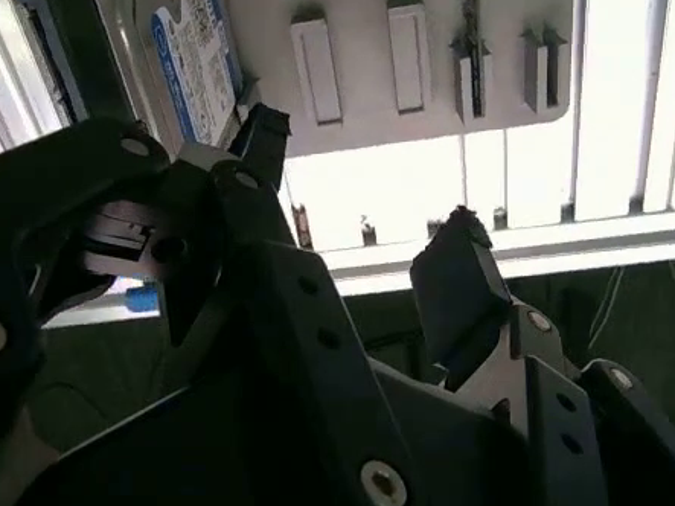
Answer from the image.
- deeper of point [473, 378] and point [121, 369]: point [121, 369]
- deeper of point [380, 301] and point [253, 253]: point [380, 301]
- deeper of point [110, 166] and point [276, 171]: point [276, 171]
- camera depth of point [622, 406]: 10.8 centimetres
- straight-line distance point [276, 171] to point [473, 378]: 5.8 centimetres
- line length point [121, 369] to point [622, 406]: 160.7 centimetres
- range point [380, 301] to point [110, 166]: 132.5 centimetres
